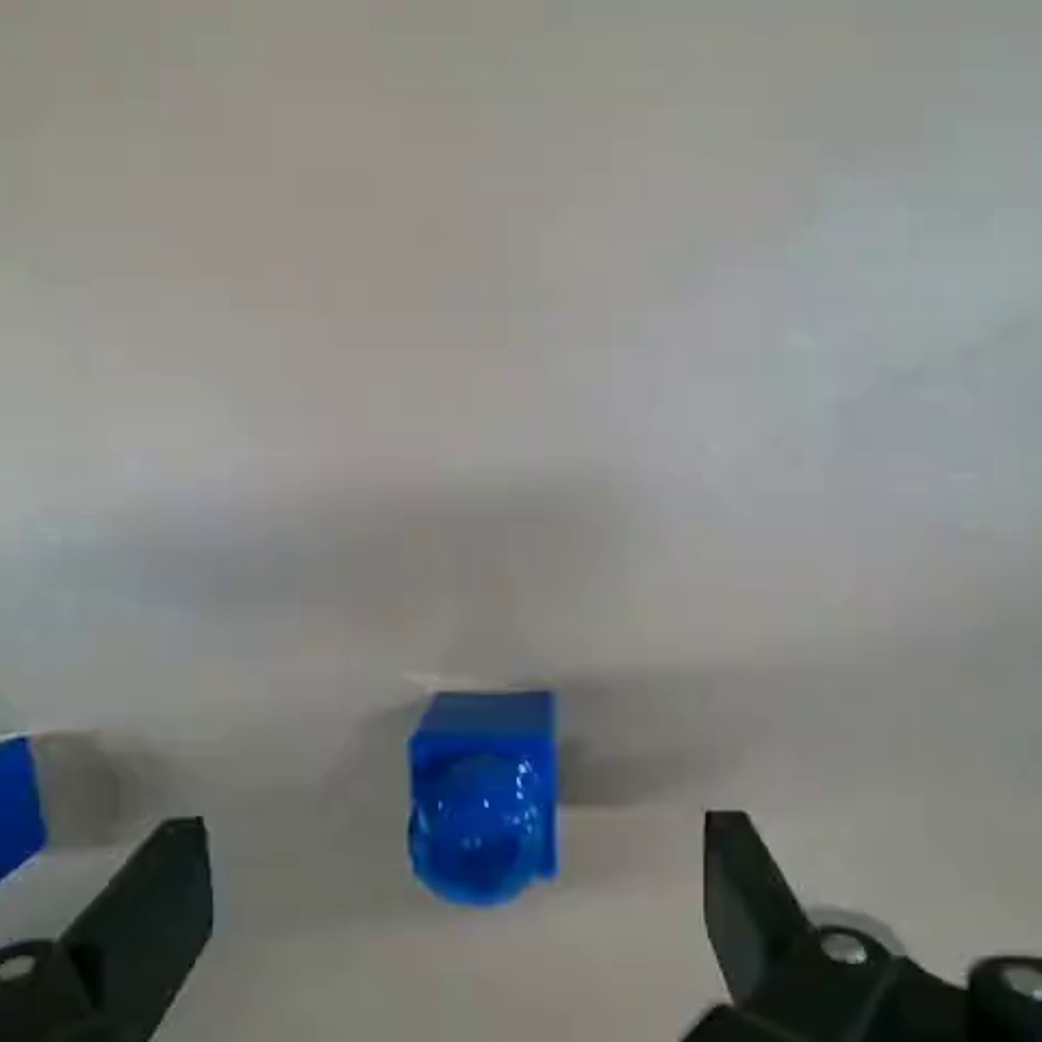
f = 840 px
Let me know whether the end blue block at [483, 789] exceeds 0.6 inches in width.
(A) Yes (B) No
A
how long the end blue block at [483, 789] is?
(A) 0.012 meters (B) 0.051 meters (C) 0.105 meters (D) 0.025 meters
B
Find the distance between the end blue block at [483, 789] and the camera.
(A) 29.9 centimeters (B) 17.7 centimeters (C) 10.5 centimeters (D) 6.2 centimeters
B
